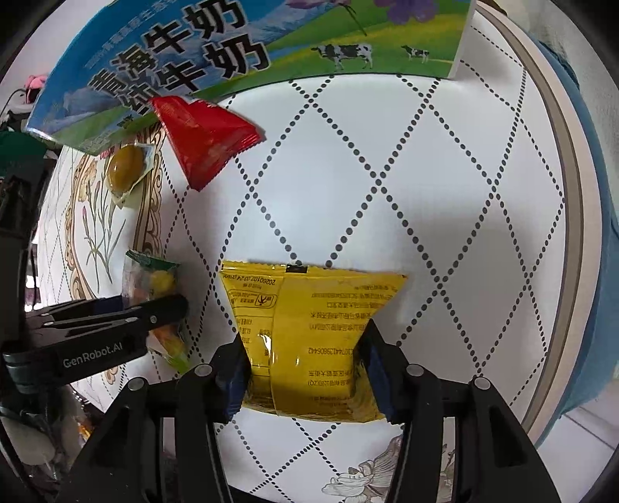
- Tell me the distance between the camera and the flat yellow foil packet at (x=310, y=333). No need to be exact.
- approximately 9 centimetres
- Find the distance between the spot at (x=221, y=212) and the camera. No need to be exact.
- approximately 14 centimetres
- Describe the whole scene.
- A round-edged surface with a white covering and dotted diamond pattern holds several wrapped items, including a yellow packet between black gripper fingers, a red pointed packet and some small clear-wrapped pieces. At the top is a colorful package with Chinese characters, cows and a green meadow. Another black gripper labeled GenrobotAI reaches in from the left.
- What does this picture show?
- A black robotic gripper holds a yellow printed packet over a white patterned surface, with other small wrapped items and a colorful printed package nearby.
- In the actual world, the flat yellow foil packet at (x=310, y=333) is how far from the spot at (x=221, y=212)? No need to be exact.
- approximately 9 centimetres
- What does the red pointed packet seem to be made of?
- It seems to be made of shiny plastic or foil wrapping.
